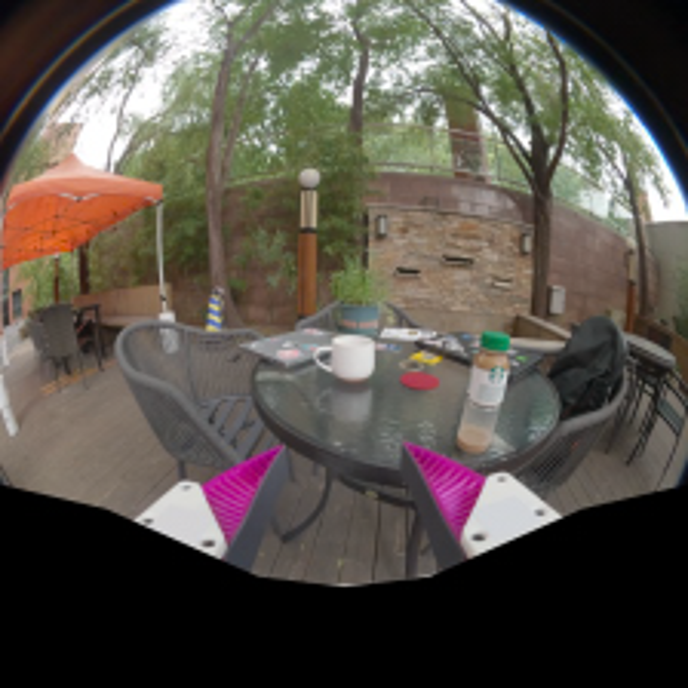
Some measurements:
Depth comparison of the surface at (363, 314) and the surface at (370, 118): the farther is the surface at (370, 118).
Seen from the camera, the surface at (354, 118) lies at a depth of 2.87m.
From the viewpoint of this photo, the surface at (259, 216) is 3.39m away.
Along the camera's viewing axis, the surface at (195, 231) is 3.22m out.
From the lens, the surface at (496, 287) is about 3.56m away.
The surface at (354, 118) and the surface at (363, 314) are 3.74m apart.
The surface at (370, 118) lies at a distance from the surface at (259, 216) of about 2.32m.
